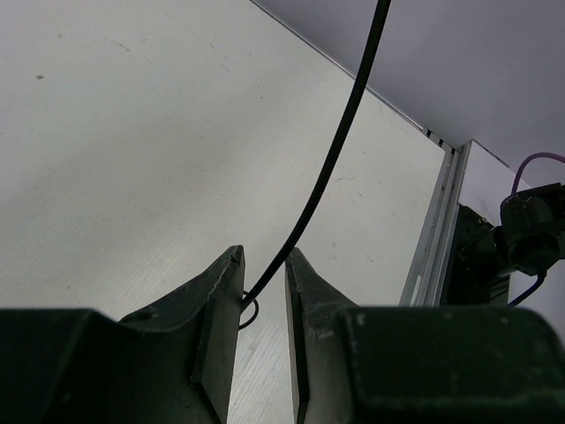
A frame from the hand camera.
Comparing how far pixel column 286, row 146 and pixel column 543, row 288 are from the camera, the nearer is pixel column 286, row 146.
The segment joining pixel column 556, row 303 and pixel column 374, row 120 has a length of 41.4 centimeters.
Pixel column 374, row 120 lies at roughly 58.3 centimeters from the camera.
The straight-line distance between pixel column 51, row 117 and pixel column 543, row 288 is 72.8 centimeters.
